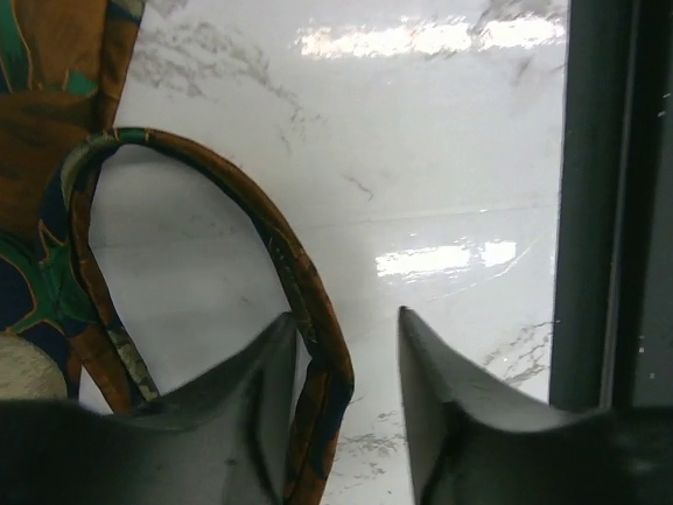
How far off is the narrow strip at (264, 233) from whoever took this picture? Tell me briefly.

0.171 meters, roughly.

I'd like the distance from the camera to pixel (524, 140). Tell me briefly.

I'd say 0.171 meters.

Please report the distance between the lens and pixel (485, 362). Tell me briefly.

I'd say 0.192 meters.

